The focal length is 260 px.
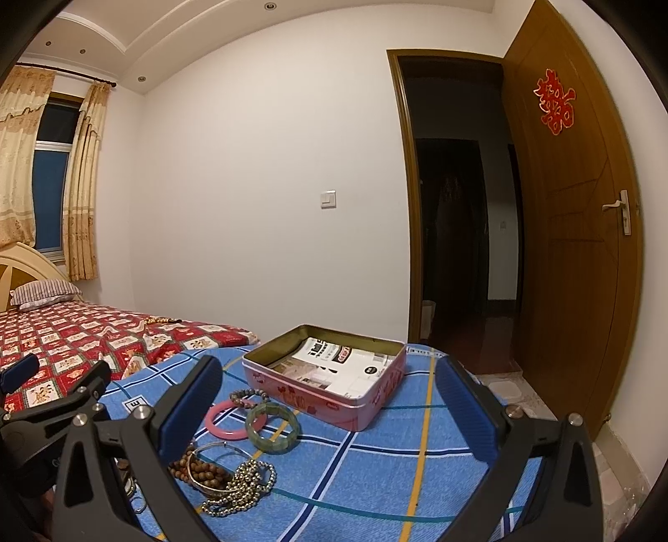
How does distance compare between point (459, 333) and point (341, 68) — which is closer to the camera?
point (341, 68)

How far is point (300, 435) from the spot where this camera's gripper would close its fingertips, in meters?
0.179

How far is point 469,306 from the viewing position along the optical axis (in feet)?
8.998

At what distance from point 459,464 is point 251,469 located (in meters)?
0.193

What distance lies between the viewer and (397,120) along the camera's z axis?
120.1 centimetres

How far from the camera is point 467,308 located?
2750mm

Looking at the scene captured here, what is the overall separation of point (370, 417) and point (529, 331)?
1.551 m

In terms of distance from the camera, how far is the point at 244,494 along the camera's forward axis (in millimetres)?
155

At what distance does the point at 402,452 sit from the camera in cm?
20.4

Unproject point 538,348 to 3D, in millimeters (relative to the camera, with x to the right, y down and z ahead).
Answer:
(1220, 367, 1056)

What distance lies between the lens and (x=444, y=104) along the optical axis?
2.354 m

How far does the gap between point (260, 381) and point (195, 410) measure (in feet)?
0.893

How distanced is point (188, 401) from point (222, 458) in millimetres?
197

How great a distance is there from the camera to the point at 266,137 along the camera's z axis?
1.412 metres

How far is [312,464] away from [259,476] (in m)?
0.053

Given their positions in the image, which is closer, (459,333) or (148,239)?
(148,239)

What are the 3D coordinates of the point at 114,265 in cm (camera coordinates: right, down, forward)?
(-197.0, -17.8, 176.7)

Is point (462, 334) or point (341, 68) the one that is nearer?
point (341, 68)

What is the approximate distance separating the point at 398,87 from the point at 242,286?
1.618 m

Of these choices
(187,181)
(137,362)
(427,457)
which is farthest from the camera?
(187,181)

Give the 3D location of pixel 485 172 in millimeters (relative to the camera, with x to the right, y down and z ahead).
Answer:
(1926, -1354, 2424)

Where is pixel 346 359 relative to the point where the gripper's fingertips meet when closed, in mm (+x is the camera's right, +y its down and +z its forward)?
(33, 87, 281)

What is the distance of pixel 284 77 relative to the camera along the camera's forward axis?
1.305m

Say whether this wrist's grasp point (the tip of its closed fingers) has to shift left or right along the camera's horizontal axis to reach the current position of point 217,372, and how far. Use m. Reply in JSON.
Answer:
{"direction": "left", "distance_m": 0.047}

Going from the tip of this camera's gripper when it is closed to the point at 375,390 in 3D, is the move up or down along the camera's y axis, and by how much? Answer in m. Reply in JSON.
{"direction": "down", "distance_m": 0.082}

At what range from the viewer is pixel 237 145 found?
4.820ft

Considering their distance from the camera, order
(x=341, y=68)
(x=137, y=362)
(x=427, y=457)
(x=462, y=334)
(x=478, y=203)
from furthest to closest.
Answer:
(x=478, y=203), (x=462, y=334), (x=341, y=68), (x=137, y=362), (x=427, y=457)
